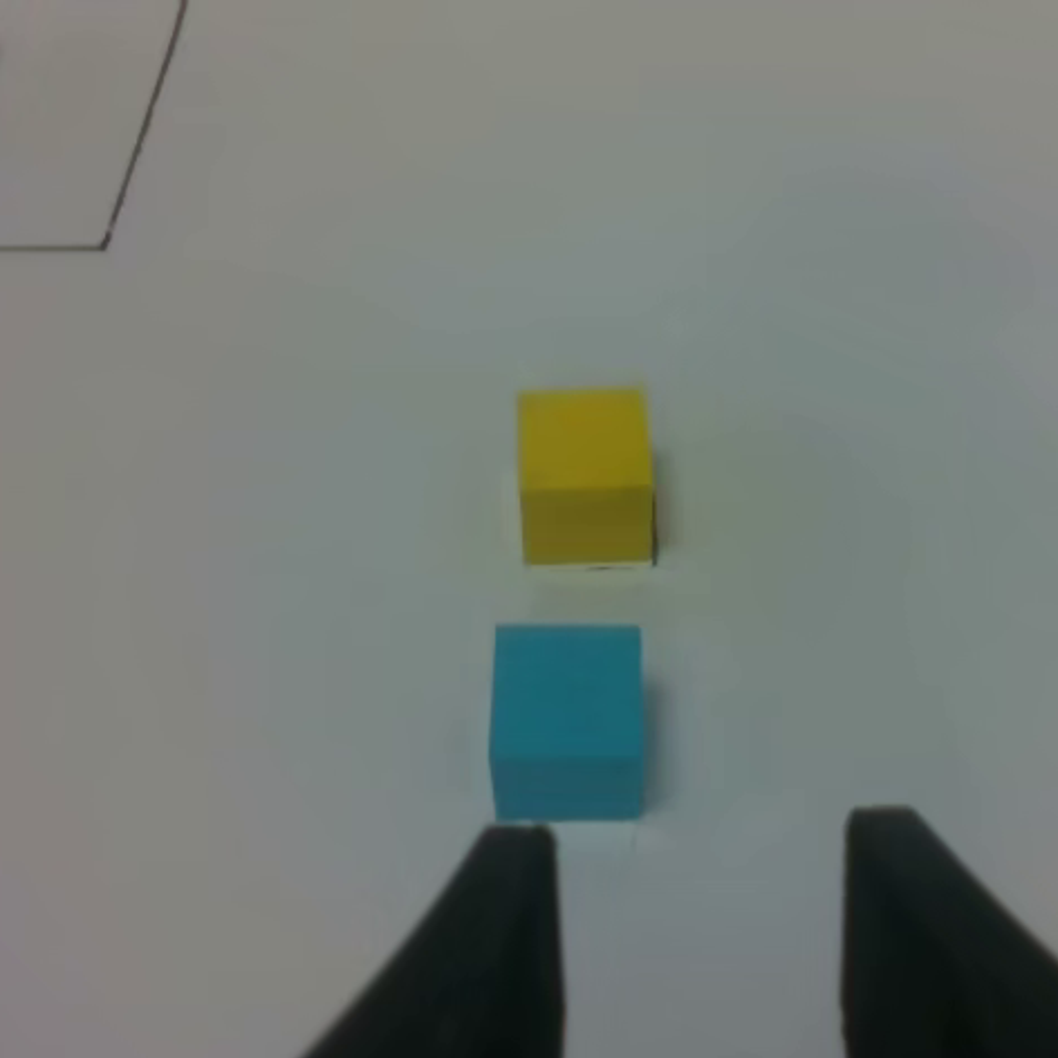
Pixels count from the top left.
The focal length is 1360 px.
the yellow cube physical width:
1.6 inches.
